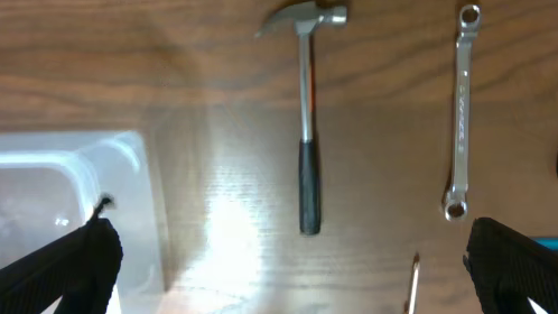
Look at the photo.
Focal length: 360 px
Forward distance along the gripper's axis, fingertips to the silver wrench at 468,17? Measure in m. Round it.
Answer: 0.20 metres from the fingertips.
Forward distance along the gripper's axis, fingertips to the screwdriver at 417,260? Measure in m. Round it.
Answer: 0.16 metres from the fingertips.
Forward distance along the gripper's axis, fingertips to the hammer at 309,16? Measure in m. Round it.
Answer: 0.19 metres from the fingertips.
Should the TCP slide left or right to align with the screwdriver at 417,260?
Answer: That's right.
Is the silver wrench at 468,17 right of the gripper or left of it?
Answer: The silver wrench at 468,17? right.
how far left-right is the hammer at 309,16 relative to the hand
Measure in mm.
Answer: Roughly 12 millimetres right.
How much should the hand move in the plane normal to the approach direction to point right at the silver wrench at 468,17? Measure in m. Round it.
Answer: You'd move 0.13 metres right and 0.03 metres up.
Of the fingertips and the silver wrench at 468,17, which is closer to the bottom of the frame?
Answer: The fingertips are closer to the bottom edge than the silver wrench at 468,17.
